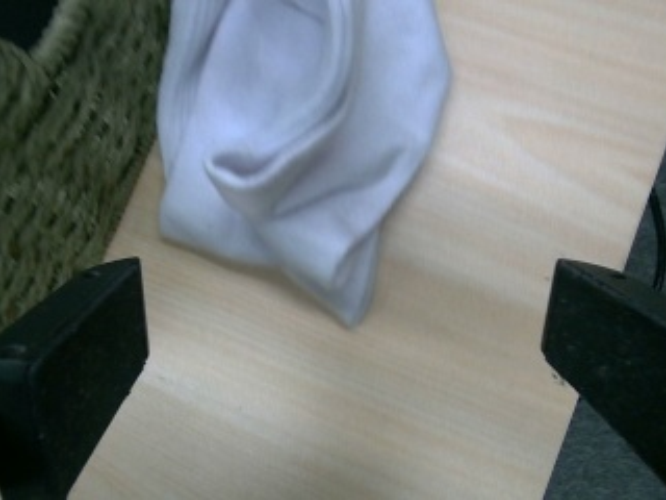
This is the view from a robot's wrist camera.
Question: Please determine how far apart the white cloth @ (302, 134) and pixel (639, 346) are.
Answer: 12.3 centimeters.

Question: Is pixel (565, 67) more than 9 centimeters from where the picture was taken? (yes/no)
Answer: Yes.

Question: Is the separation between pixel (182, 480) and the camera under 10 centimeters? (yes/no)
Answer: No.

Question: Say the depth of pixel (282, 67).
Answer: 17.8 centimeters.

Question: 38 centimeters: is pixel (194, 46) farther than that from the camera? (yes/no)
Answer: No.

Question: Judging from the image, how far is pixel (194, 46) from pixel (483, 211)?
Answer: 12.7 centimeters.

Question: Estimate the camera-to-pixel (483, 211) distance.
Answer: 18.0 centimeters.

